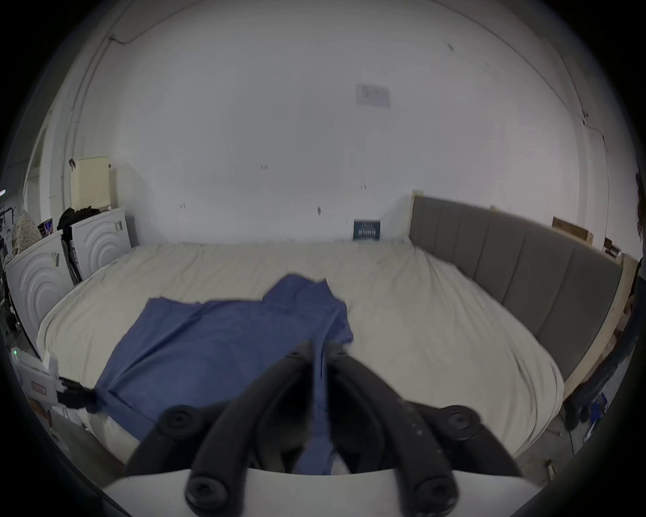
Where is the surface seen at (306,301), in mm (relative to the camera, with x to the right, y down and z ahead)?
(-47, 120, 526)

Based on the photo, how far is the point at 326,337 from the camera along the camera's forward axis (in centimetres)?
39.7

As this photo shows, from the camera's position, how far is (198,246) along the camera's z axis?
3.323 feet

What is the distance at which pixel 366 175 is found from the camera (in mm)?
1092

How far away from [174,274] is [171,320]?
343mm

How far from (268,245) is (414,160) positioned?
3.521ft

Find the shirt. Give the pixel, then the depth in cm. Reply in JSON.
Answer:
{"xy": [217, 343], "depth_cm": 37.0}

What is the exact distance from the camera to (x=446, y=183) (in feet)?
3.63

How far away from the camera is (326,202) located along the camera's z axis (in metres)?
1.15

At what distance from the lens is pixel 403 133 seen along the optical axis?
0.99m

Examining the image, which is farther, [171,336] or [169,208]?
[169,208]

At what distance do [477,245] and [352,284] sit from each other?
1.582ft

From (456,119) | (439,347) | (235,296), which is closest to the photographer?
(439,347)

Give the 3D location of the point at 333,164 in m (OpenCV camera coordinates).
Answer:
(0.062, -0.573, 1.062)

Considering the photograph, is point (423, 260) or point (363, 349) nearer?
point (363, 349)

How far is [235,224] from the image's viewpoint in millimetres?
1164

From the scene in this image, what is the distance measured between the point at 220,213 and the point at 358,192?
908 millimetres

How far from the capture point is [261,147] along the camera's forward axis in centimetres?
100.0
